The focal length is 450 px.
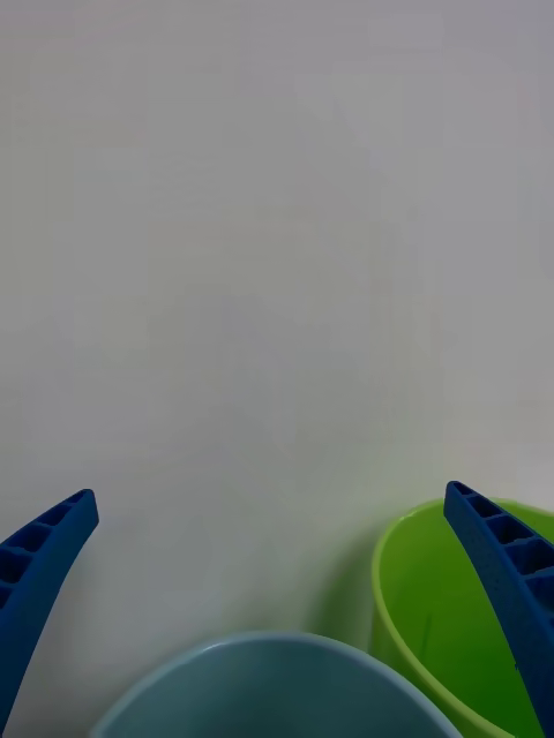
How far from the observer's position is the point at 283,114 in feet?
0.65

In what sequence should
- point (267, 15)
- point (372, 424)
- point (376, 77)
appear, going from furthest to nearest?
point (372, 424), point (376, 77), point (267, 15)

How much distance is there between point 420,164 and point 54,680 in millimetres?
304

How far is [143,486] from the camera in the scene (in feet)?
0.62

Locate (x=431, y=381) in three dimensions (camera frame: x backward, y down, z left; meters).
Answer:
(-0.288, 0.006, -0.099)

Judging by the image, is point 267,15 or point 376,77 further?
point 376,77

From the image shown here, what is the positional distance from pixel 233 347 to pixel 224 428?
0.04 metres

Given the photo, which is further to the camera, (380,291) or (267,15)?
(380,291)

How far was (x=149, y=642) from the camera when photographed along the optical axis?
0.21 metres

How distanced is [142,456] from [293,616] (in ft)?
0.48

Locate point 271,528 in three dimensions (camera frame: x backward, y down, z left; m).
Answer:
(-0.239, 0.083, 0.002)

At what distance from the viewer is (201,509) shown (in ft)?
0.68

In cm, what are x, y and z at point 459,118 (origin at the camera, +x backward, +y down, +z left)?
(-25.7, -14.5, -10.6)

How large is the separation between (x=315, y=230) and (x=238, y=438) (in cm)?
10.6

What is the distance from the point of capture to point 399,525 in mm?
290

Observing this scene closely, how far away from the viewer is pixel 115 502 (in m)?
0.19

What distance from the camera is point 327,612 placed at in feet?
0.90

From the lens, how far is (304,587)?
0.26 metres

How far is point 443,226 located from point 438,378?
9.4 cm

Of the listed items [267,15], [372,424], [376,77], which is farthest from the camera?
[372,424]

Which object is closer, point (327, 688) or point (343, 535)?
point (327, 688)

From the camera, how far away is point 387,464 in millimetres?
285

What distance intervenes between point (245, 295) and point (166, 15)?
0.356 ft
